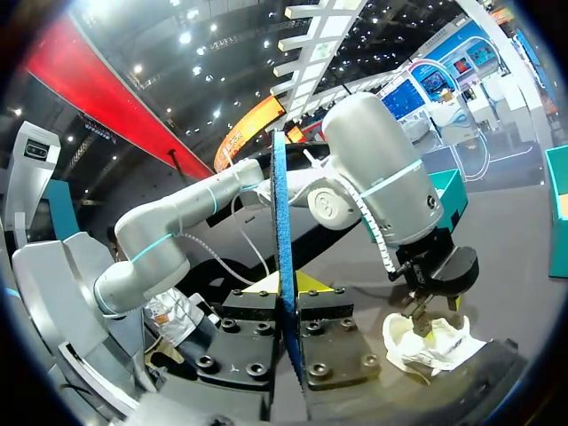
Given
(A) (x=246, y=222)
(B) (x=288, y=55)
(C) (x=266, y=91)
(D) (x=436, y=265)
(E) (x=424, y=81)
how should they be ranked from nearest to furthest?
(D) (x=436, y=265)
(A) (x=246, y=222)
(E) (x=424, y=81)
(B) (x=288, y=55)
(C) (x=266, y=91)

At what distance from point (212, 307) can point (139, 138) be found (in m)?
5.442

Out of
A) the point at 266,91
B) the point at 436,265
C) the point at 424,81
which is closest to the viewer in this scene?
the point at 436,265

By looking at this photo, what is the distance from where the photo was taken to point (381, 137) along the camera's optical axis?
0.179 metres

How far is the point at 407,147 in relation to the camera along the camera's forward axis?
7.04 inches

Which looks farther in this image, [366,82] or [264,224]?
[366,82]

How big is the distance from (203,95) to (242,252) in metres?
5.474

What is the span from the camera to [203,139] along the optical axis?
6.829 metres

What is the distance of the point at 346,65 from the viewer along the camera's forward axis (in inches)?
256.33

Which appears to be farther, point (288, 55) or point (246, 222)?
point (288, 55)

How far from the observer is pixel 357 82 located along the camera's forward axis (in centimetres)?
704.2

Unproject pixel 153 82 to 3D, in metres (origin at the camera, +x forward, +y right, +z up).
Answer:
(3.502, -3.835, 3.502)

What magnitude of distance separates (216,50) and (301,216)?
529.9cm

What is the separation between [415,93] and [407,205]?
23.733 ft

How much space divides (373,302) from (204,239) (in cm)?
254.5

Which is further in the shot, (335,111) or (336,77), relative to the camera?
(336,77)

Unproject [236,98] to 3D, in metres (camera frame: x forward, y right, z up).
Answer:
(6.130, -1.927, 3.963)

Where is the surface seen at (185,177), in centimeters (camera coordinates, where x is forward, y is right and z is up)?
(651.7, -395.0, 105.2)

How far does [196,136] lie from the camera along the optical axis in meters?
6.496

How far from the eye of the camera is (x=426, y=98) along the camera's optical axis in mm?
4255

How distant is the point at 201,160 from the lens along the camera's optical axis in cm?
739.8

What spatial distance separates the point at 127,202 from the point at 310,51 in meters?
9.076

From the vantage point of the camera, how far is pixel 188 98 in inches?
191.30
